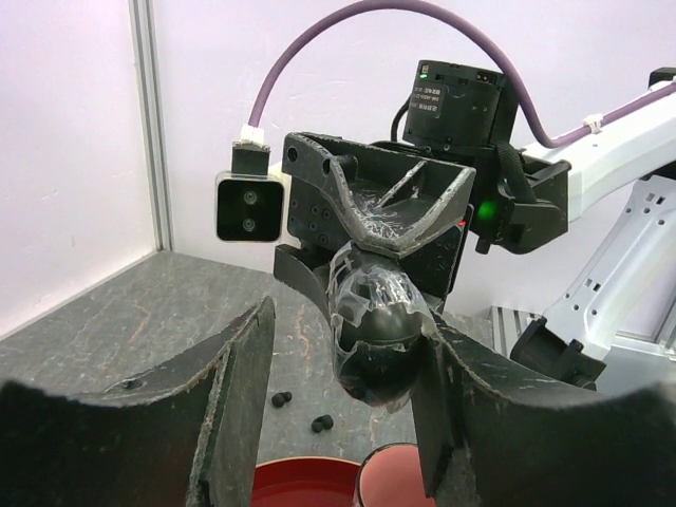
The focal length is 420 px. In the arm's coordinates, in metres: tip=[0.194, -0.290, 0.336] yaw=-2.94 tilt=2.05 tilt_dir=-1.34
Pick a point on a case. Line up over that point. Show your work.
Case: at (372, 349)
Spot straight below the gripper: (339, 306)
Error right in the image: about 0.007 m
Error up in the image: about -0.043 m
Image right, in the arm's axes = (cos(yaw), sin(yaw)) = (cos(-2.94), sin(-2.94)) = (-0.980, -0.200)
Image up, in the arm's axes = (-sin(yaw), cos(yaw)) = (0.200, -0.980)
Move = error right * image right + error up * image up = 0.007 * (-0.980, -0.200) + (-0.043) * (0.200, -0.980) = (-0.015, 0.041) m
Goal = tip + move = (0.194, -0.290) + (-0.015, 0.041) = (0.179, -0.249) m
Distance to move = sqrt((-0.015)^2 + 0.041^2) = 0.044 m
Lined up before moving (within 0.02 m)? 0.044 >= 0.02, so no
